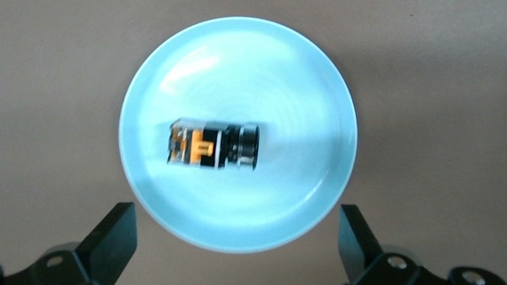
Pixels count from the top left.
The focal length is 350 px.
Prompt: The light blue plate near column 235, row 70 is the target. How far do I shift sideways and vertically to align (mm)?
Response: Left: 9mm; up: 70mm.

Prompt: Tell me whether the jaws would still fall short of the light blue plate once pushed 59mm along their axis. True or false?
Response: True.

